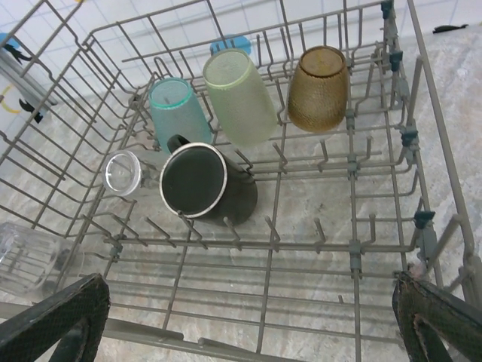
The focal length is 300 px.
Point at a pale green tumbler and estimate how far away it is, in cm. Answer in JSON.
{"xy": [243, 107], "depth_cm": 34.8}
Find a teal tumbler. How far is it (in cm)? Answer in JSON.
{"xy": [176, 111], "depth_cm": 36.0}
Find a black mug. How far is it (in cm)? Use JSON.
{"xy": [205, 186], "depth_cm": 29.6}
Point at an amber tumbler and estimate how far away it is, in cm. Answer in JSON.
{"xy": [318, 90], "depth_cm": 31.4}
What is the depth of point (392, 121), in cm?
40.8
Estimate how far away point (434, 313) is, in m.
0.07
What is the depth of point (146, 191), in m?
0.37
